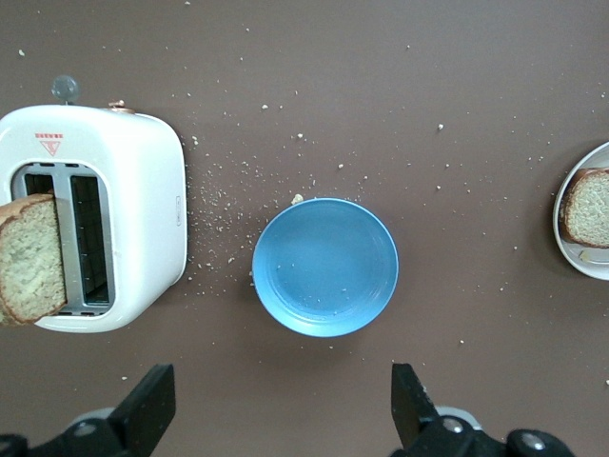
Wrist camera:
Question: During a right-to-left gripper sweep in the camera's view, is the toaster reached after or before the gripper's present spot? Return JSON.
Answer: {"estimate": "after"}

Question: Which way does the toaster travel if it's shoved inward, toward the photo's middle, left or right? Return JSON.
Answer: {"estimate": "right"}

